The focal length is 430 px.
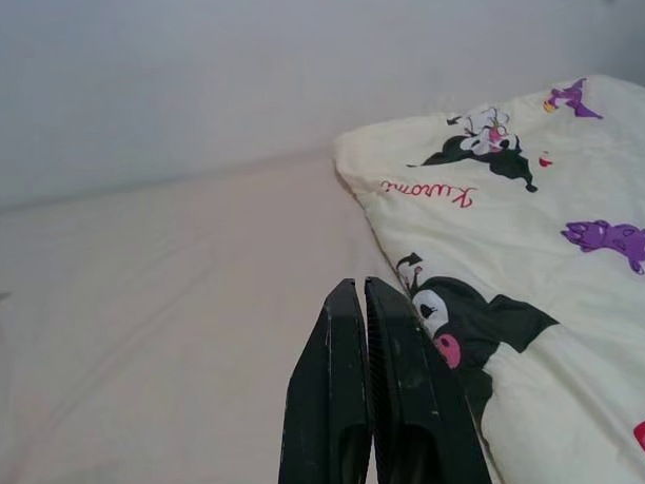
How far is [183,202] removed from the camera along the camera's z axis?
32.39 inches

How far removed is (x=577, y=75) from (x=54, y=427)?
1.13m

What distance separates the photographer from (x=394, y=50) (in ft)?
2.73

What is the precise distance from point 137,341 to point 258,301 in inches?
6.54

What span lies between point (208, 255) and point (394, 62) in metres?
0.53

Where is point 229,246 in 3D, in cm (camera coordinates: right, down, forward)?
(-15.4, 0.7, 70.5)

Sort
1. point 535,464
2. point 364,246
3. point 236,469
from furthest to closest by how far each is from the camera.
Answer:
1. point 364,246
2. point 236,469
3. point 535,464

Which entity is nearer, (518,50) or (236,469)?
(236,469)

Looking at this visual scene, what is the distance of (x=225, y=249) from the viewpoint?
698mm

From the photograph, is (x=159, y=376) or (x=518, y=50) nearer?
(x=159, y=376)

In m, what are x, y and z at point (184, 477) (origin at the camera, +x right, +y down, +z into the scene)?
(-0.135, 0.230, 0.414)

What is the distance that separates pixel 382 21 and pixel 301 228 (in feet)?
1.41

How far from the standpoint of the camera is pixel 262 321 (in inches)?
22.20

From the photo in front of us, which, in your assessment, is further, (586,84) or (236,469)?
(586,84)

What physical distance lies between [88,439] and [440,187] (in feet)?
1.88

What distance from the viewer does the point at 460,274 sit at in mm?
523

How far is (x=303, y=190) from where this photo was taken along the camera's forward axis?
2.649ft

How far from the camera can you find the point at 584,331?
439 mm

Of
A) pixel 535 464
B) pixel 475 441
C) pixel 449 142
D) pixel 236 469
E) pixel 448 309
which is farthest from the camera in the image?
pixel 449 142

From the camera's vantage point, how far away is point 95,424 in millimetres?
468

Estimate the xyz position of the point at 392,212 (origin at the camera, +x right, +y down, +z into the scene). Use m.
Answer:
(0.107, -0.045, 0.649)

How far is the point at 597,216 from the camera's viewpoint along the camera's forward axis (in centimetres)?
58.7

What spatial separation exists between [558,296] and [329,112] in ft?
1.89
